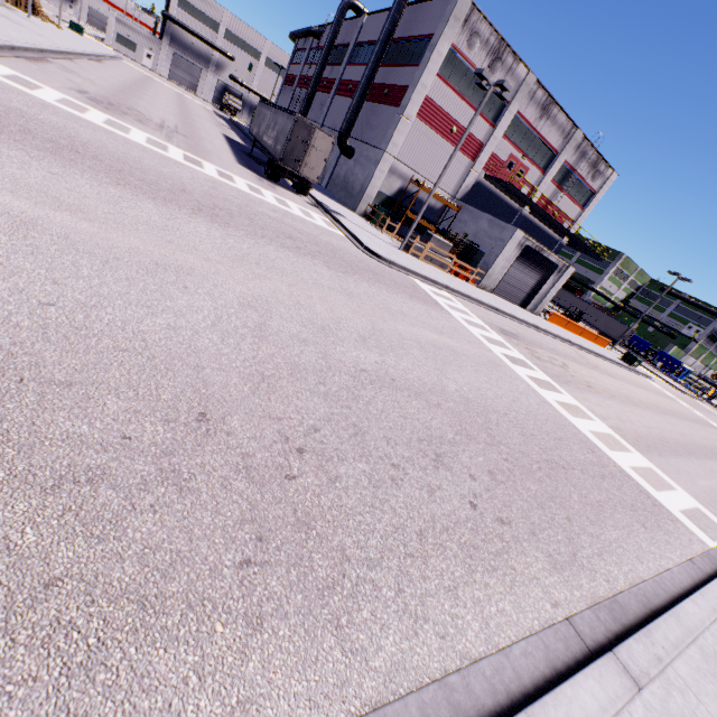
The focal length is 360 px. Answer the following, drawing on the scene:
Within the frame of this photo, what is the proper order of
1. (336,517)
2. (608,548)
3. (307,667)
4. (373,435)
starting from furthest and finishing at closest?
(608,548), (373,435), (336,517), (307,667)

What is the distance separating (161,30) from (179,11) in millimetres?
22206

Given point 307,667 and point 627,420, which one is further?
point 627,420

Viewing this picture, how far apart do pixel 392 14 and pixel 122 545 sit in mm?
36095

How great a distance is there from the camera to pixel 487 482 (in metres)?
5.83

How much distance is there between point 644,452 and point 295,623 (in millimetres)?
14147

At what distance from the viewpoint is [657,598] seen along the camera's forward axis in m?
5.32

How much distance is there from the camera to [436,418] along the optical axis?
6.80 m

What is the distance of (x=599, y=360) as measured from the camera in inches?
1198

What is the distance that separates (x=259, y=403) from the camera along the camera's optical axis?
4.69 m

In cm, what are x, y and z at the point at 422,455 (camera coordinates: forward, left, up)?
(555, -100, -150)

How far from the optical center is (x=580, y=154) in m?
33.8

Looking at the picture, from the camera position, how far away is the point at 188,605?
2.55 meters

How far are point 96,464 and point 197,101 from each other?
72.1 m

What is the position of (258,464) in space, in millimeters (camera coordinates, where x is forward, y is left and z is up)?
(3869, 1082, -1143)

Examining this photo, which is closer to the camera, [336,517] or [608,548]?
[336,517]

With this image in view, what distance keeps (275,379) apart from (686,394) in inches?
2400

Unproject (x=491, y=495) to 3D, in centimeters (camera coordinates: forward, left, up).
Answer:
(555, -206, -213)

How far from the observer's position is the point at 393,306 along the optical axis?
12039 millimetres

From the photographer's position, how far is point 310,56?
1831 inches

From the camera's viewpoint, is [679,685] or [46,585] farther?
[679,685]

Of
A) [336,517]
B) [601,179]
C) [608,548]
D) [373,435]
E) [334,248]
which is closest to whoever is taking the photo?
[336,517]

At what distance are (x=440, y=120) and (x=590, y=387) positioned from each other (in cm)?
2230
